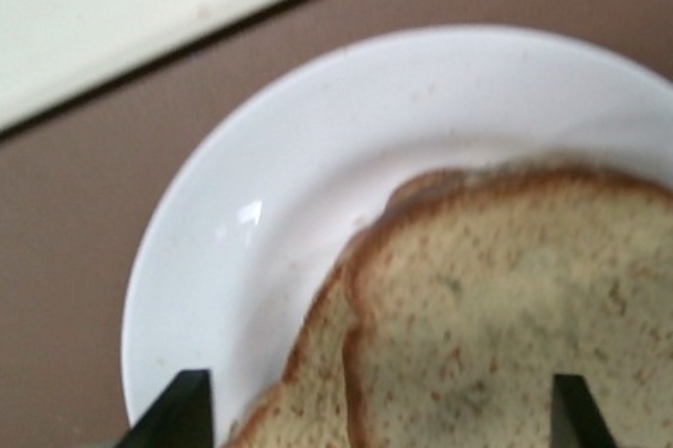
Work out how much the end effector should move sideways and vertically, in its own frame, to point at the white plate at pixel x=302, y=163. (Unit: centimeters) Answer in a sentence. Aligning the claw with the white plate at pixel x=302, y=163 in the gripper frame takes 2.9 cm left and 5.2 cm up.
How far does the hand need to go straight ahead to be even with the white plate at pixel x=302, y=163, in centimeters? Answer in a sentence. Along the tool axis, the white plate at pixel x=302, y=163 sits beyond the tool tip by 5.4 cm.
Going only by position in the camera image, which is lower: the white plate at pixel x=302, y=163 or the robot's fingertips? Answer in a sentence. In the camera image, the robot's fingertips appear lower than the white plate at pixel x=302, y=163.
